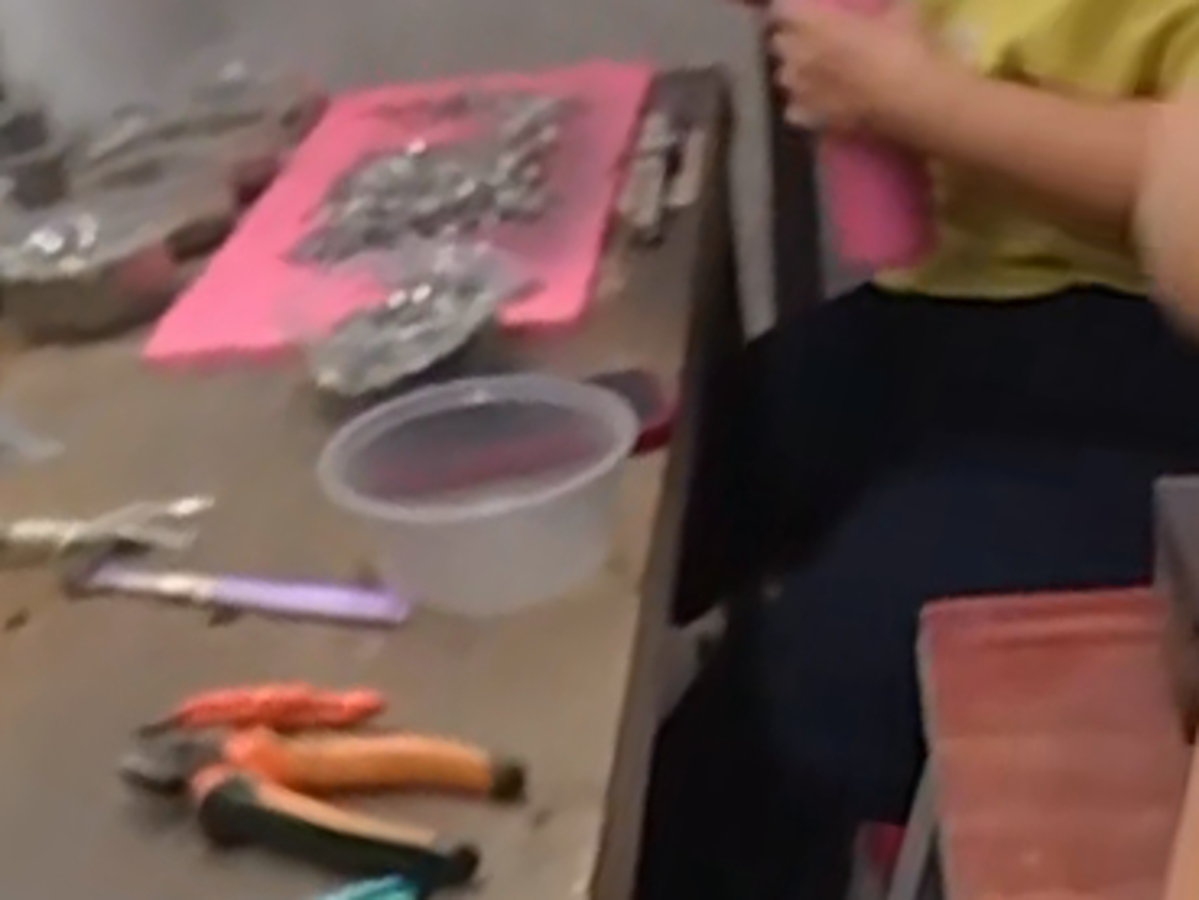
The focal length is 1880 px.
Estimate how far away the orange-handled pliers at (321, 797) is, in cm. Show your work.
Opposite edges: (133, 742), (523, 803)
Physical span across the line of sight ≈ 14.5 cm
Span in pixels = √((523 - 133)² + (803 - 742)²) = 395 px
Depth = focal length × physical span / span in pixels = 1880 × 14.5 / 395 = 69.0 cm
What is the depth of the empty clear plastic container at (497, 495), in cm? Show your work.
Opposite edges: (319, 455), (632, 455)
Physical span across the line of sight ≈ 14.0 cm
Span in pixels = 632 - 319 = 313 px
Depth = focal length × physical span / span in pixels = 1880 × 14.0 / 313 = 84.1 cm
